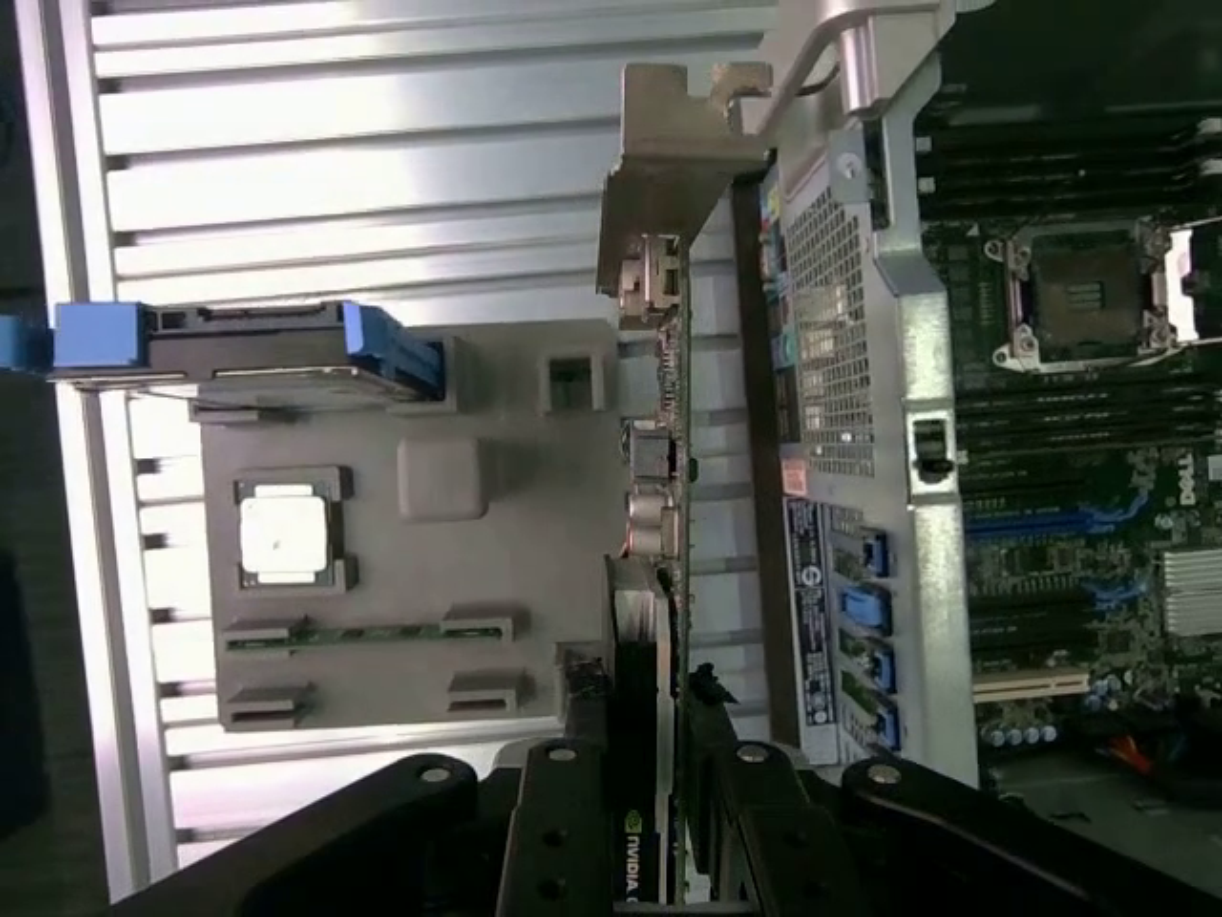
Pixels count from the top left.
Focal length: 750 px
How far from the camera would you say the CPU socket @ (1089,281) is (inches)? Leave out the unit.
15.2

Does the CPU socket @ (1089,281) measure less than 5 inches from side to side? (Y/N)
Y

